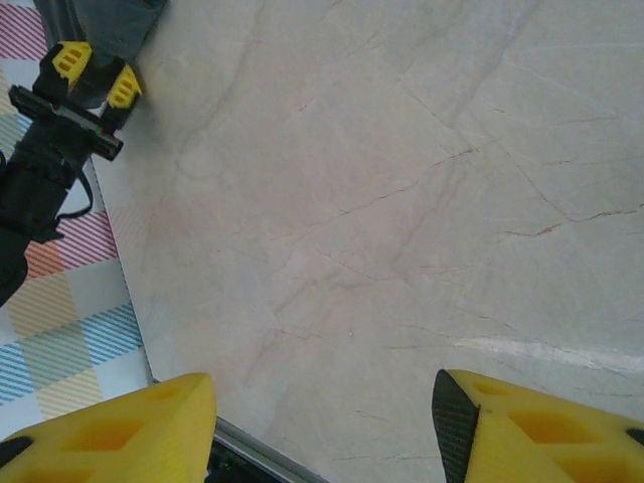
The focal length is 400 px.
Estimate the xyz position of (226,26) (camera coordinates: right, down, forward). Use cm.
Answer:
(-7.3, -17.4, 31.6)

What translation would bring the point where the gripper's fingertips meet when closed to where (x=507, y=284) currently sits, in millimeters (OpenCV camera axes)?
(98, -14, 112)

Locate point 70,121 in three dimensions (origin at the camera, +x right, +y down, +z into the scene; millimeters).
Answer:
(-244, -120, 388)

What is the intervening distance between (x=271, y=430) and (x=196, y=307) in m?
0.170

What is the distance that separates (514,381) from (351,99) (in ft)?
0.624

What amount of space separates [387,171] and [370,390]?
0.549 ft

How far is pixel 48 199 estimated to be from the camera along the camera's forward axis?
1.241 feet

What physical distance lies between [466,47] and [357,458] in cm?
31.4

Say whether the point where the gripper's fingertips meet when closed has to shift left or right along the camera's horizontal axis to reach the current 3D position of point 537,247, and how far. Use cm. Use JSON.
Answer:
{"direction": "right", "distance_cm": 10.5}

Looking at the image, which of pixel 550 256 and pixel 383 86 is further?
pixel 383 86

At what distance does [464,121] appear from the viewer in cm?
20.0

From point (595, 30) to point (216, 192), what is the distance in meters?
0.315

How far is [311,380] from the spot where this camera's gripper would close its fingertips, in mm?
275

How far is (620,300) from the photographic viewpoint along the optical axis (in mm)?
171

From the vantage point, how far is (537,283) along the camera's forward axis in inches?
7.64

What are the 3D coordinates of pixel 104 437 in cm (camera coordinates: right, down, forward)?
(-3.8, 3.5, 7.0)

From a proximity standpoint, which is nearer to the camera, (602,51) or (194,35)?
(602,51)

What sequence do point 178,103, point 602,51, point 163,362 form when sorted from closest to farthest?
point 602,51
point 178,103
point 163,362

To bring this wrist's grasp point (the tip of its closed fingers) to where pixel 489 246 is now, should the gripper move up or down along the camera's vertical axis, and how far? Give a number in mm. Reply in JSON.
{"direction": "up", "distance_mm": 33}

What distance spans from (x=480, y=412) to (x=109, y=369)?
2.537 feet

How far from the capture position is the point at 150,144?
471mm

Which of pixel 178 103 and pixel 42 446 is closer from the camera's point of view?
pixel 42 446

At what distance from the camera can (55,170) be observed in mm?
381

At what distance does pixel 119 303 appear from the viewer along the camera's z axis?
28.30 inches

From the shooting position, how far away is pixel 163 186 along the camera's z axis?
0.474 meters

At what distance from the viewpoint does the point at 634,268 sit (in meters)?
0.165

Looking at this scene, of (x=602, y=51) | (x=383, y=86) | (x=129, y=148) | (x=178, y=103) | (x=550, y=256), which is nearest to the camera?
(x=602, y=51)
